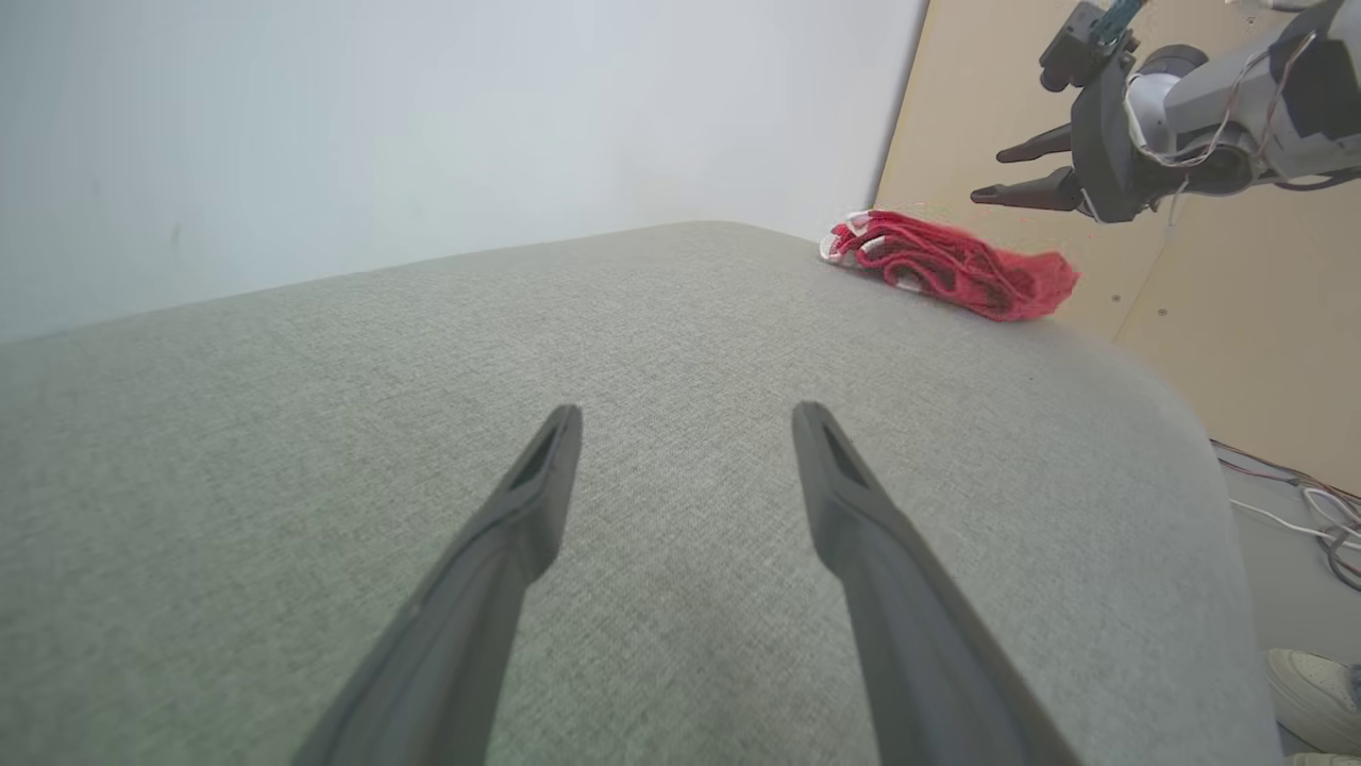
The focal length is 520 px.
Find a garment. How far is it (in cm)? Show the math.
Position in the image: (958, 271)
Edges: (829, 237), (1068, 297)
Size in pixels = sqrt((1068 - 829)**2 + (297 - 237)**2) = 246 px
Actual size ~ 18.8 cm
Distance from the camera = focal length * actual size / size in pixels = 520 * 18.8 / 246 = 39.7 cm
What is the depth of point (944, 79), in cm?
105.8
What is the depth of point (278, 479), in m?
0.138
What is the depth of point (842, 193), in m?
1.154
